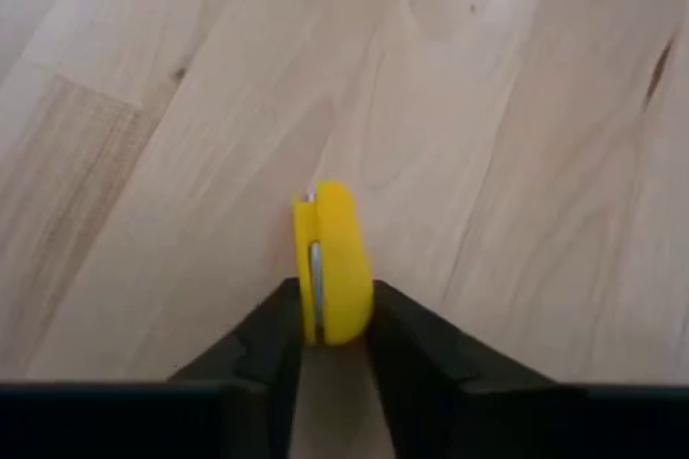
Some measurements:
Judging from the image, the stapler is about 4 centimeters long.
